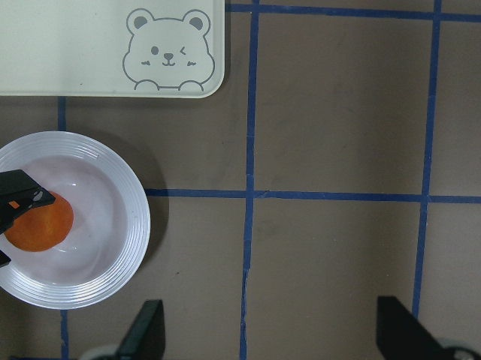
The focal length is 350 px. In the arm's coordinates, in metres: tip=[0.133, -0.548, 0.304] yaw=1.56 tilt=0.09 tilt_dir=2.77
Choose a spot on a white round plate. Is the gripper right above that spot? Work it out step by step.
White round plate: at (76, 274)
Where the gripper would land: (244, 216)
Error right in the image ≈ -0.222 m
Error up in the image ≈ -0.067 m
Image right, in the arm's axes = (cos(yaw), sin(yaw)) = (cos(1.56), sin(1.56)) = (0.011, 1.000)
Image up, in the arm's axes = (-sin(yaw), cos(yaw)) = (-1.000, 0.011)
Move = error right × image right + error up × image up = -0.222 × (0.011, 1.000) + (-0.067) × (-1.000, 0.011) = (0.065, -0.223) m
New position = tip + move = (0.133, -0.548) + (0.065, -0.223) = (0.198, -0.771) m
Length of the move = √(0.065² + (-0.223)²) = 0.232 m
Lined up (within 0.02 m)? 0.232 ≥ 0.02, so no
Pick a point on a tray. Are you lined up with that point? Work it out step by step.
Tray: at (65, 48)
Where the gripper would land: (244, 216)
Error right in the image ≈ -0.221 m
Error up in the image ≈ 0.222 m
Image right, in the arm's axes = (cos(yaw), sin(yaw)) = (cos(1.56), sin(1.56)) = (0.011, 1.000)
Image up, in the arm's axes = (-sin(yaw), cos(yaw)) = (-1.000, 0.011)
Move = error right × image right + error up × image up = -0.221 × (0.011, 1.000) + 0.222 × (-1.000, 0.011) = (-0.224, -0.219) m
New position = tip + move = (0.133, -0.548) + (-0.224, -0.219) = (-0.091, -0.767) m
Length of the move = √((-0.224)² + (-0.219)²) = 0.313 m
Lined up (within 0.02 m)? 0.313 ≥ 0.02, so no
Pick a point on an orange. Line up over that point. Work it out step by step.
Orange: at (42, 228)
Where the gripper would land: (244, 216)
Error right in the image ≈ -0.233 m
Error up in the image ≈ 0.002 m
Image right, in the arm's axes = (cos(yaw), sin(yaw)) = (cos(1.56), sin(1.56)) = (0.011, 1.000)
Image up, in the arm's axes = (-sin(yaw), cos(yaw)) = (-1.000, 0.011)
Move = error right × image right + error up × image up = -0.233 × (0.011, 1.000) + 0.002 × (-1.000, 0.011) = (-0.005, -0.233) m
New position = tip + move = (0.133, -0.548) + (-0.005, -0.233) = (0.128, -0.781) m
Length of the move = √((-0.005)² + (-0.233)²) = 0.233 m
Lined up to begin with (within 0.02 m)? 0.233 ≥ 0.02, so no
